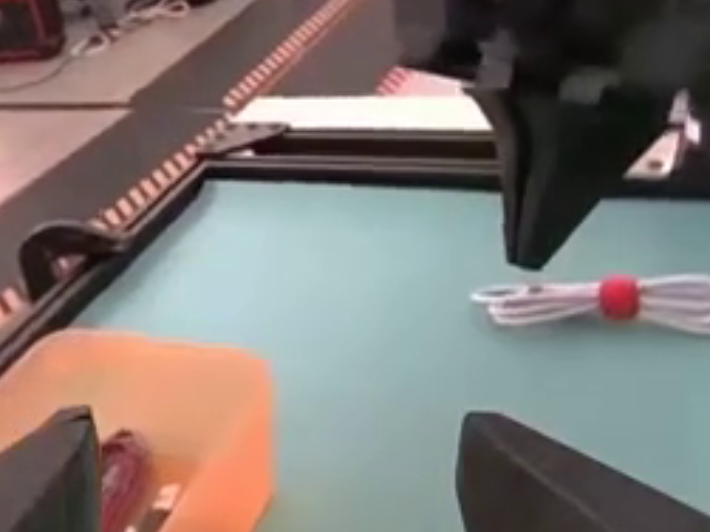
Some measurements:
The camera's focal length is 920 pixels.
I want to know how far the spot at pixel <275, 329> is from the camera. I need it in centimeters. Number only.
53.5
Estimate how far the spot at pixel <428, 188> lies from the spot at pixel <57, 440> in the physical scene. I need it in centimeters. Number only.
57.2
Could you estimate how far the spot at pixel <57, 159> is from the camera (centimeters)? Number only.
288.1
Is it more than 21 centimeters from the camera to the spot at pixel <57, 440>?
no
